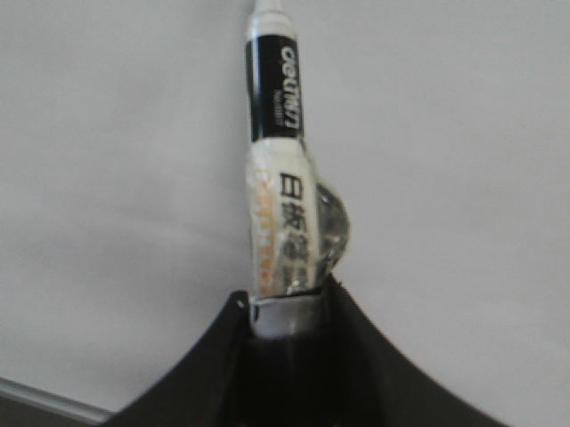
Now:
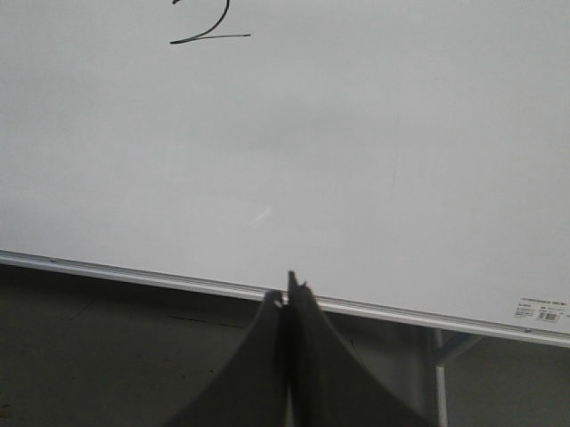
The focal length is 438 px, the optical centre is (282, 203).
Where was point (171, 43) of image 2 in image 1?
out of view
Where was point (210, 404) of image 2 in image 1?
on the gripper
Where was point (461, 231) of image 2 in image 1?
out of view
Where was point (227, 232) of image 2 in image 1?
hidden
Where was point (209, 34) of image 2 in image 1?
out of view
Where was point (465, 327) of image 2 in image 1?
out of view
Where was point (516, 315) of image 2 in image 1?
out of view
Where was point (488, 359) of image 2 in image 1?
out of view
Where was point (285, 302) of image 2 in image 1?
on the gripper
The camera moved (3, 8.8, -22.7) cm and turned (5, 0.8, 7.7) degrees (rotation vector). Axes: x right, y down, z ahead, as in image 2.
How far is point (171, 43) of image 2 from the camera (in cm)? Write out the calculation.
Same point in image 1: out of view, so can't triangulate
Estimated depth ≈ 38.4 cm
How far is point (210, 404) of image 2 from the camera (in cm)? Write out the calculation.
Same point in image 1: it moves with the camera, so can't triangulate
Estimated depth ≈ 6.6 cm
